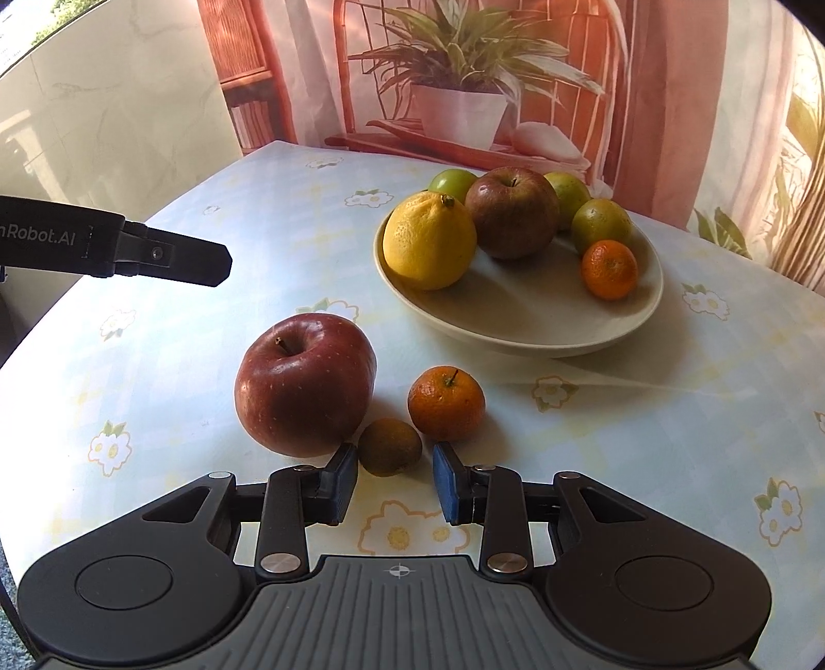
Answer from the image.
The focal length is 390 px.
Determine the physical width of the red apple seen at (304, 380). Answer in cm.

5.8 centimetres

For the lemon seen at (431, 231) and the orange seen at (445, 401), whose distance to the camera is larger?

the lemon

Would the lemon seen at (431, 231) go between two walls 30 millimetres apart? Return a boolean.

false

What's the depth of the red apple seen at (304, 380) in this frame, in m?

0.143 metres

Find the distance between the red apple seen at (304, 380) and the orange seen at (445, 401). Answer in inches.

2.4 inches

